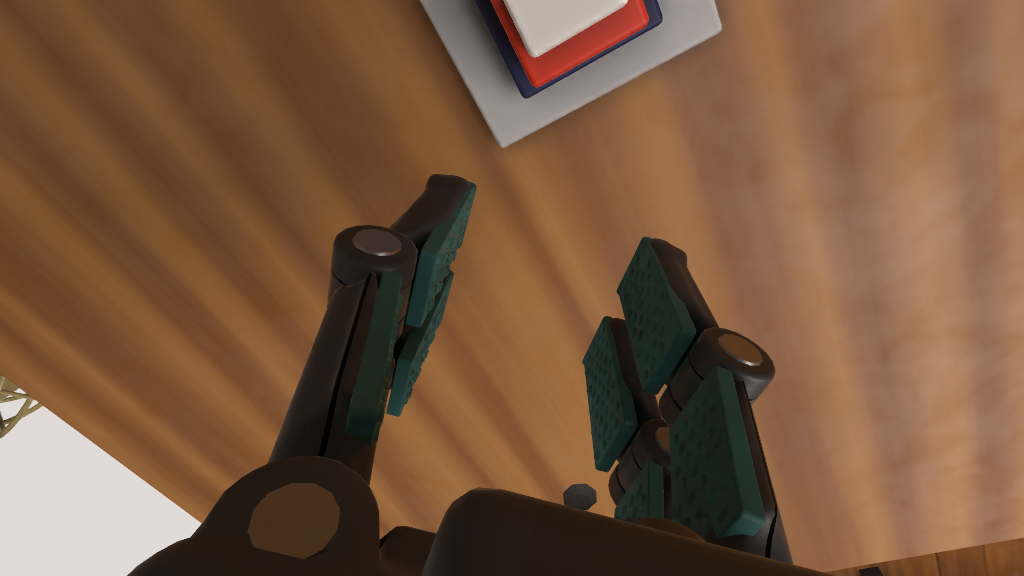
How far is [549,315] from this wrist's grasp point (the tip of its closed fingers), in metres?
0.108

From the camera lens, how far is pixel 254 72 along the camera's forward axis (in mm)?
193

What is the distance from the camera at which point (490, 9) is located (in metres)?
0.155

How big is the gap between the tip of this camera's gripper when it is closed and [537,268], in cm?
9.5

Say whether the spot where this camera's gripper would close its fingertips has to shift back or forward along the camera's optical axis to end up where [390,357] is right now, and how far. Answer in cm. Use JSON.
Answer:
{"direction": "back", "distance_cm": 6.2}

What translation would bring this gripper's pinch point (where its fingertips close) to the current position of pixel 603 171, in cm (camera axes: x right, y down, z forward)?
(3.3, -5.6, 6.6)

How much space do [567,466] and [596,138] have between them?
0.205m

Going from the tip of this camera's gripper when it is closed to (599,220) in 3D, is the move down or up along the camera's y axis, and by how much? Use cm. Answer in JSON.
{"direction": "up", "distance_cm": 3.7}

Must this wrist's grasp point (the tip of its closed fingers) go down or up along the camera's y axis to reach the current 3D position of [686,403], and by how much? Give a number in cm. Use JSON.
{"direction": "down", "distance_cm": 1.8}

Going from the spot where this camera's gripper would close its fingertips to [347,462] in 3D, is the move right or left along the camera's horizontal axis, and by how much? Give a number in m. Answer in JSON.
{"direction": "left", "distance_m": 0.026}

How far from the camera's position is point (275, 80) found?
19.4 centimetres

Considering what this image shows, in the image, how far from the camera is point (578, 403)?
27.3cm

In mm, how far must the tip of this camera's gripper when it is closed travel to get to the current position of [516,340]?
119

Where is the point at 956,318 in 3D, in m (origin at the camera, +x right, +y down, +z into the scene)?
(0.210, 0.014, 0.224)

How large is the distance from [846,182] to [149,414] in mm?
411

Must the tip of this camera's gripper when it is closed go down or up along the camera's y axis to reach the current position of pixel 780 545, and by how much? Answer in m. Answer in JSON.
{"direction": "down", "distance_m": 0.029}

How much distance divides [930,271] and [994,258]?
0.024 meters

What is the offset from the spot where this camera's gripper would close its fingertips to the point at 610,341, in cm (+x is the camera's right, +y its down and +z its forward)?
(2.4, 1.0, 0.7)

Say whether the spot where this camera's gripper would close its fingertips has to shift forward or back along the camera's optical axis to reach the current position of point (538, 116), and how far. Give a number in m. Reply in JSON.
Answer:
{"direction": "forward", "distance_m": 0.049}

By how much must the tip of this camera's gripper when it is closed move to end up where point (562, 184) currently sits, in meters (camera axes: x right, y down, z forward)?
(0.016, -0.051, 0.071)
